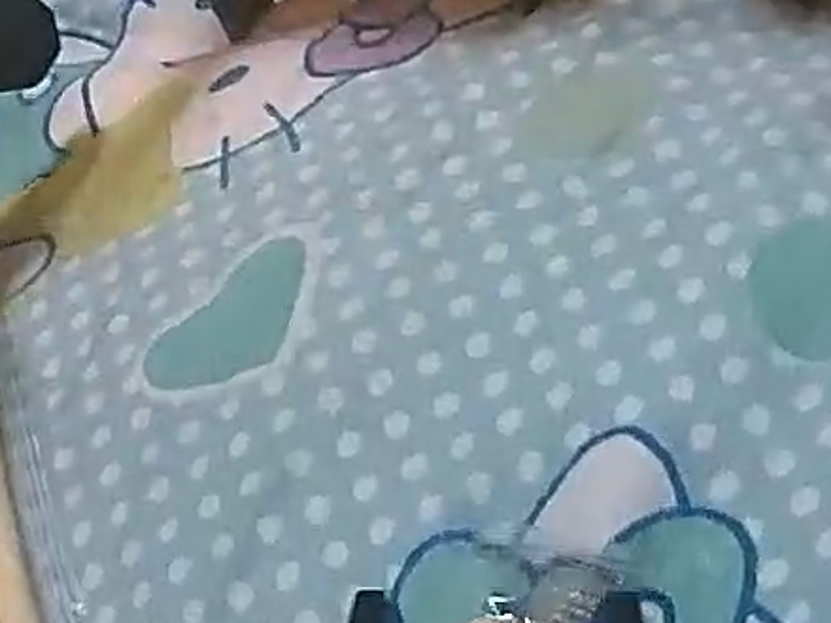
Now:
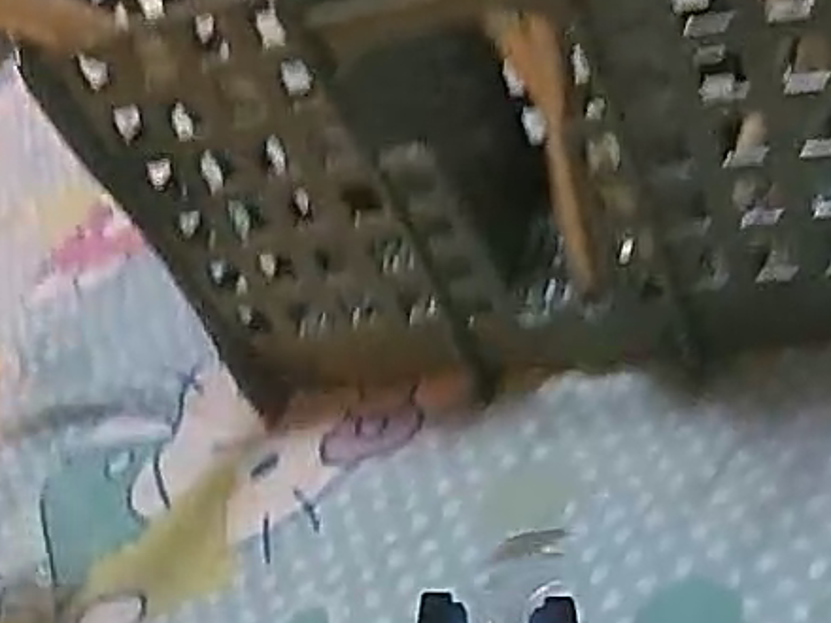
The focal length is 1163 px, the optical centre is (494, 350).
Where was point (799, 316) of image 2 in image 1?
out of view
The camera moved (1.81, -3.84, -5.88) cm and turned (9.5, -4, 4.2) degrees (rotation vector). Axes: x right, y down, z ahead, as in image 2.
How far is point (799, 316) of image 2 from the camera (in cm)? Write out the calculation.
In image 1: out of view, so can't triangulate
Depth: about 23.0 cm
